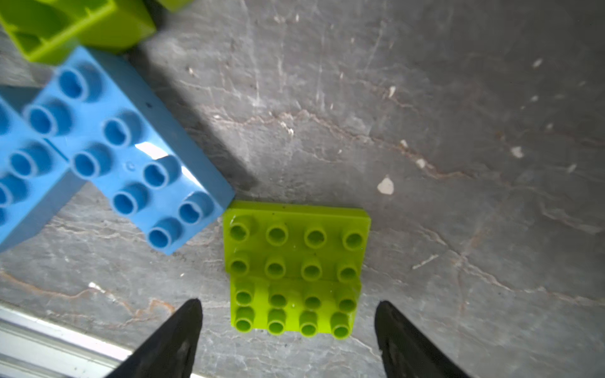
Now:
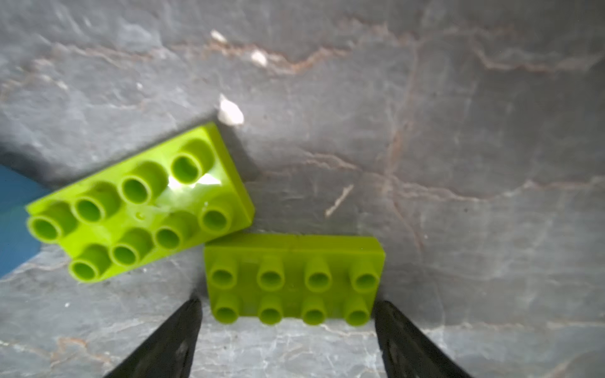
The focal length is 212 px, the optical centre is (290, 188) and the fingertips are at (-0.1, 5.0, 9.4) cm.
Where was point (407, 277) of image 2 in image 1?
[444, 328]
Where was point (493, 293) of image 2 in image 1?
[494, 356]
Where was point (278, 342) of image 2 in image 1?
[329, 352]
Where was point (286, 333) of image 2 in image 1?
[339, 346]
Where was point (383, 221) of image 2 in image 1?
[446, 284]
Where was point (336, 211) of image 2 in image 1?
[419, 268]
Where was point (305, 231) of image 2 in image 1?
[393, 276]
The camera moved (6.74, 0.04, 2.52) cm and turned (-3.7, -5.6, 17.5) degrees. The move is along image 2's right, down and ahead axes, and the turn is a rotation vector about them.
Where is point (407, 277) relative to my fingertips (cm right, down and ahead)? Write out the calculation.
In image 1: (444, 328)
Lens distortion: small
With the camera's turn undone = (444, 328) rotated by (3.7, 5.6, -17.5) degrees = (508, 263)
Shift in x = 508 - 407 = 101 px
Pixels from centre = 508 - 290 = 218 px
Depth = (focal length * move right - pixels from centre * move ahead) / shift = (212 * 6.74 - 218 * 2.52) / 101 = (1428.88 - 549.36) / 101 = 879.52 / 101 = 8.7 cm
Right of the camera ≈ 4.9 cm
Down from the camera ≈ 3.4 cm
From the fingertips = (right, down, depth) - fingertips = (4.9, 3.4, 8.7) - (-0.1, 5.0, 9.4) = (5.0, -1.6, -0.7) cm
Is that point where the fingertips would close? maybe
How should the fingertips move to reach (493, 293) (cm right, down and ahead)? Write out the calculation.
In image 1: (494, 356)
Lens distortion: small
With the camera's turn undone = (494, 356) rotated by (3.7, 5.6, -17.5) degrees = (573, 277)
Shift in x = 573 - 493 = 80 px
Pixels from centre = 573 - 290 = 283 px
Depth = (focal length * move right - pixels from centre * move ahead) / shift = (212 * 6.74 - 283 * 2.52) / 80 = (1428.88 - 713.16) / 80 = 715.72 / 80 = 8.9 cm
Right of the camera ≈ 8.6 cm
Down from the camera ≈ 4.2 cm
From the fingertips = (right, down, depth) - fingertips = (8.6, 4.2, 8.9) - (-0.1, 5.0, 9.4) = (8.7, -0.8, -0.5) cm
Is that point where the fingertips would close? no
